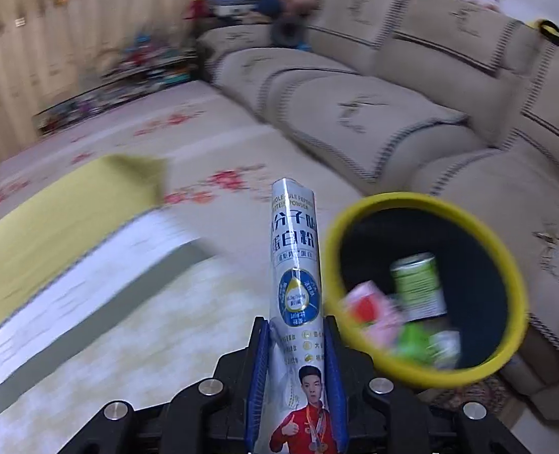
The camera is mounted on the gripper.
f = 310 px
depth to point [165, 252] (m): 0.227
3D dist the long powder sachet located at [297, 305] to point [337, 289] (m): 0.164
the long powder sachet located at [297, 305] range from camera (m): 0.110
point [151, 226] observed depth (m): 0.242
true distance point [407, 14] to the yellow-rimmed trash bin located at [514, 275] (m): 1.507
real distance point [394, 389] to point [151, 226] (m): 0.225
